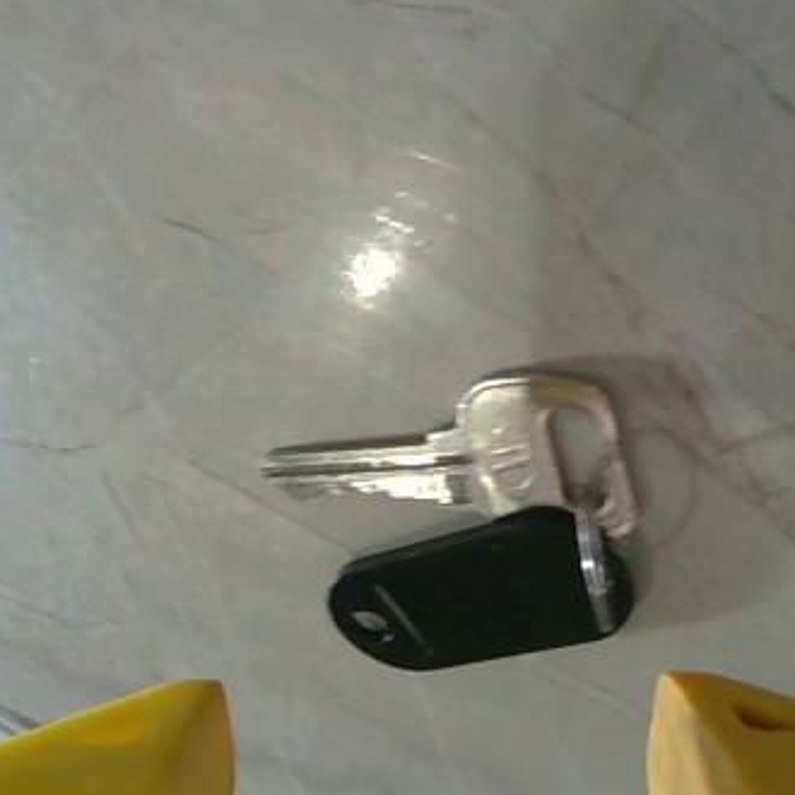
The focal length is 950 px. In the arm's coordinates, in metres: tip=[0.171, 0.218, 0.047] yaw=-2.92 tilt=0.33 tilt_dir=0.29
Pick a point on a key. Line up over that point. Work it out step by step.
Key: pixel (526, 581)
Going straight down, the gripper lands at: (526, 522)
Gap right in the picture ≈ 0.000 m
Gap up in the picture ≈ -0.010 m
Picture right, in the arm's axes = (cos(yaw), sin(yaw)) = (cos(-2.92), sin(-2.92)) = (-0.976, -0.220)
Picture up, in the arm's axes = (-sin(yaw), cos(yaw)) = (0.220, -0.976)
Move = gap right × picture right + gap up × picture up = 0.000 × (-0.976, -0.220) + (-0.010) × (0.220, -0.976) = (-0.002, 0.010) m
Target = tip + move = (0.171, 0.218) + (-0.002, 0.010) = (0.169, 0.228) m
Length of the move = √((-0.002)² + 0.010²) = 0.010 m
Lined up before the move (within 0.02 m)? 0.010 < 0.02, so yes
